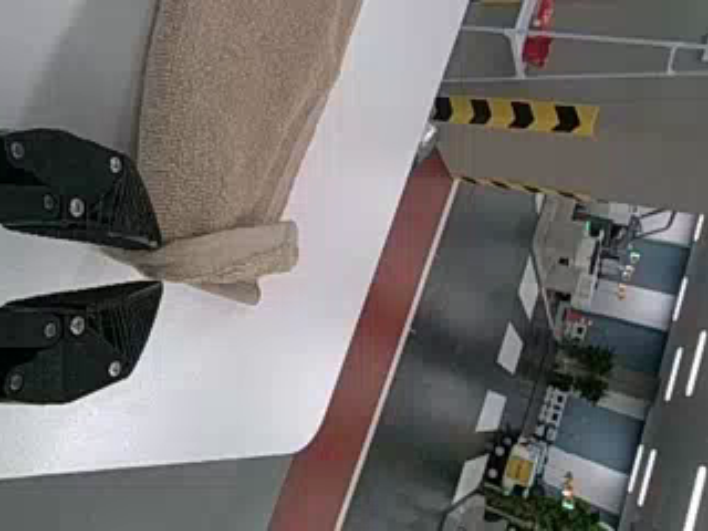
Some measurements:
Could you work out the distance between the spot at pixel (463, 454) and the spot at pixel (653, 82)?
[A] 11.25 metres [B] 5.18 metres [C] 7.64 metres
B
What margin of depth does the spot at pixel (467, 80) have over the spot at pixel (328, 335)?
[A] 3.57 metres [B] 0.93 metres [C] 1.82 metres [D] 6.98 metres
C
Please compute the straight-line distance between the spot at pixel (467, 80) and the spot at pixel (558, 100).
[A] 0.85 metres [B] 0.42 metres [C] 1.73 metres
B
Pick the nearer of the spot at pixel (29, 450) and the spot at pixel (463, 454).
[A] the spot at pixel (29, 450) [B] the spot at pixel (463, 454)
A
